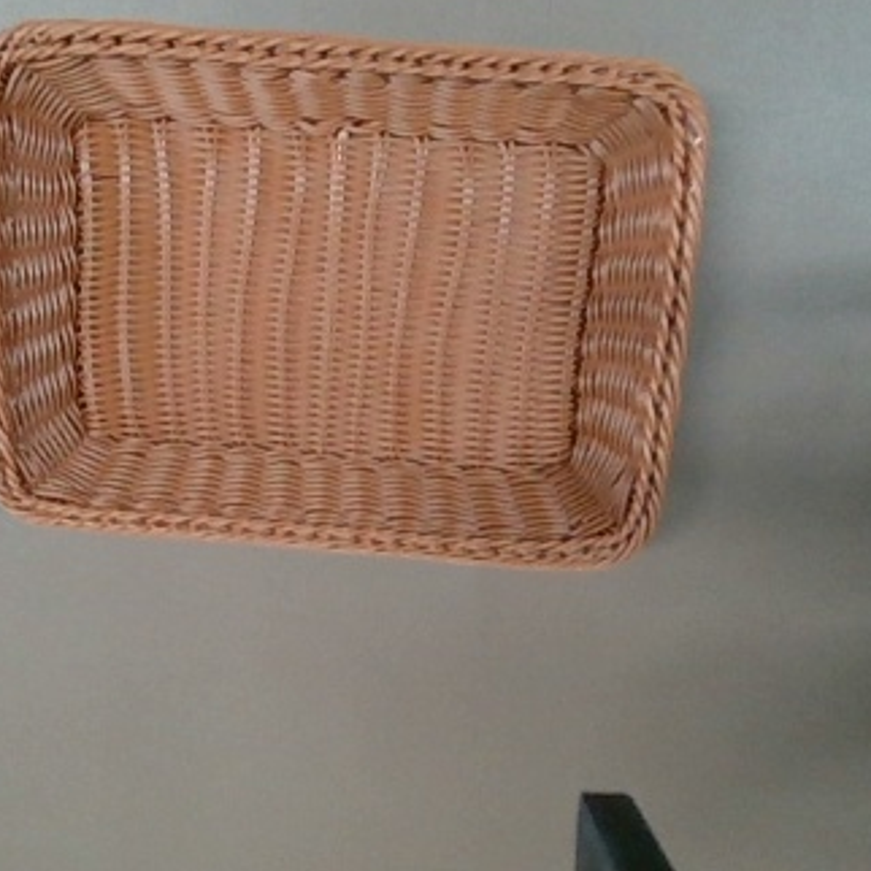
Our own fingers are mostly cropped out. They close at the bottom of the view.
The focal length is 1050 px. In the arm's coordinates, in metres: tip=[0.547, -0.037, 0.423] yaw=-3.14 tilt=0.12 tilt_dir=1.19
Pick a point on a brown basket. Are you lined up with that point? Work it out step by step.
Brown basket: pixel (31, 279)
Going straight down, the gripper lands at: (351, 412)
Offset right in the picture ≈ -0.163 m
Offset up in the picture ≈ 0.076 m
Picture right, in the arm's axes = (cos(yaw), sin(yaw)) = (cos(-3.14), sin(-3.14)) = (-1.000, -0.002)
Picture up, in the arm's axes = (-sin(yaw), cos(yaw)) = (0.002, -1.000)
Move = offset right × picture right + offset up × picture up = -0.163 × (-1.000, -0.002) + 0.076 × (0.002, -1.000) = (0.163, -0.076) m
Goal = tip + move = (0.547, -0.037) + (0.163, -0.076) = (0.710, -0.113) m
Length of the move = √(0.163² + (-0.076)²) = 0.180 m
Lined up (within 0.02 m)? 0.180 ≥ 0.02, so no
